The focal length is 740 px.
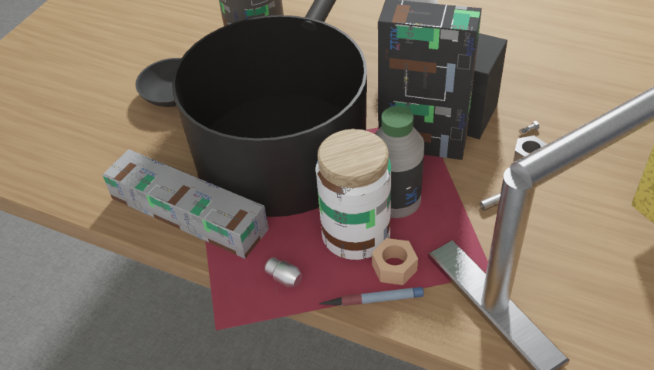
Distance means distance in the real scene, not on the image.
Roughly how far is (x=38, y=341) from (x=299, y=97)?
1178 millimetres

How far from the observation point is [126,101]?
91.6cm

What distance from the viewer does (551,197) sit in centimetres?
77.4

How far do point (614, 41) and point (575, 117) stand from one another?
0.527 ft

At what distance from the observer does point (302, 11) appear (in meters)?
1.024

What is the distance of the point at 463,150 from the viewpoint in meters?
0.814

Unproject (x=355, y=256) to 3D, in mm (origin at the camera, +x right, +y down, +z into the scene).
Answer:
(28, 70, 720)

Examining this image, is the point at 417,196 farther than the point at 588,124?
Yes

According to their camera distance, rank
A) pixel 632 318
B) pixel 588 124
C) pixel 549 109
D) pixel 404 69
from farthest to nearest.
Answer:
pixel 549 109 → pixel 404 69 → pixel 632 318 → pixel 588 124

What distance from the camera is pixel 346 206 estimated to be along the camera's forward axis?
26.25 inches

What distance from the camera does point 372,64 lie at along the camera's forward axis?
939 mm

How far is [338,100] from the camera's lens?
0.869 metres

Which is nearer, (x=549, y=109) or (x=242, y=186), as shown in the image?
(x=242, y=186)

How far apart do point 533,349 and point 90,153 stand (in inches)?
21.00

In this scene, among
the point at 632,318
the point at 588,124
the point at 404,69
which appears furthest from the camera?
the point at 404,69

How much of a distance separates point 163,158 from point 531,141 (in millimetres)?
413

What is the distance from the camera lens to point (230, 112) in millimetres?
883

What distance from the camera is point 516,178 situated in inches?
21.71

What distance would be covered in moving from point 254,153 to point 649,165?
0.365 m

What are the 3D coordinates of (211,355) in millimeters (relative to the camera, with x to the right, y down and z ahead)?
(-266, 394, 1701)

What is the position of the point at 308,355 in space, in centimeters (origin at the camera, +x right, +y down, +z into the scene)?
(-4.1, 39.1, 168.7)

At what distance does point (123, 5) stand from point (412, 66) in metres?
0.516
